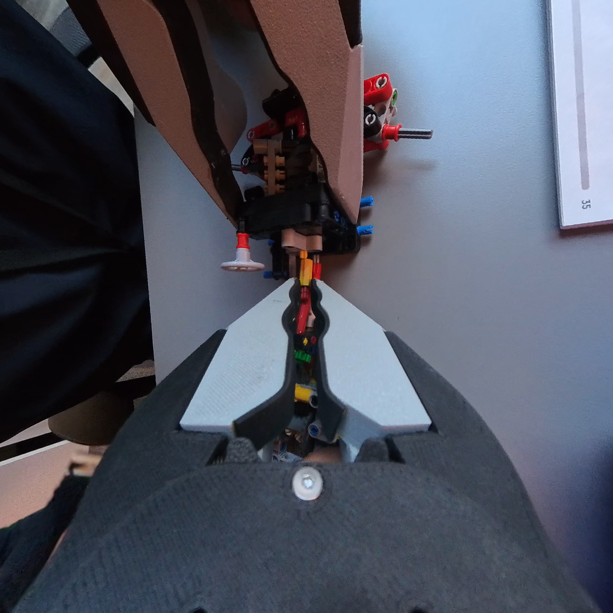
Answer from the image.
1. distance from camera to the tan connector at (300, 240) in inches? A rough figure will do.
5
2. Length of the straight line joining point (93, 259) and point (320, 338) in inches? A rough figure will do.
10
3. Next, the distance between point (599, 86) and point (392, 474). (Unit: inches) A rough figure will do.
7
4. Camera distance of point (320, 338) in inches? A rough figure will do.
4
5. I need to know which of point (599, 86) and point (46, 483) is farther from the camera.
point (46, 483)
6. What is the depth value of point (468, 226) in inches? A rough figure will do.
5
